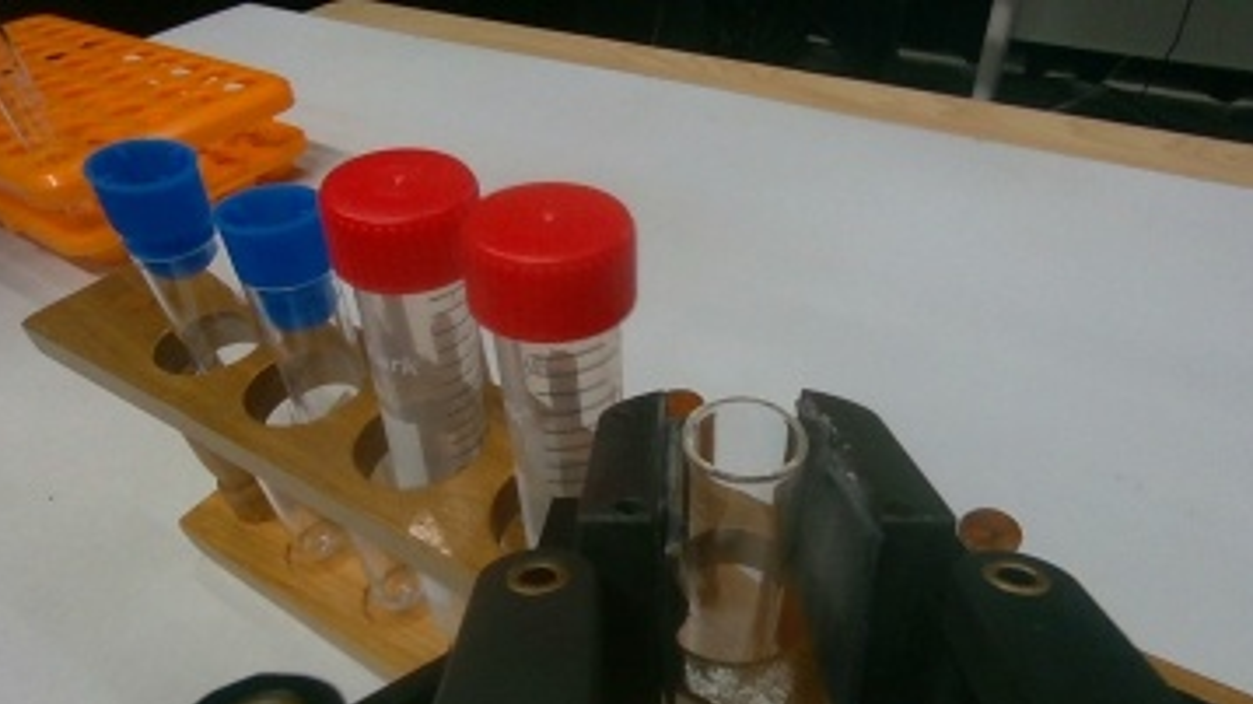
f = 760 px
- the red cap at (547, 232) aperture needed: 0.02 m
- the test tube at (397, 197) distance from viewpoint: 0.10 m
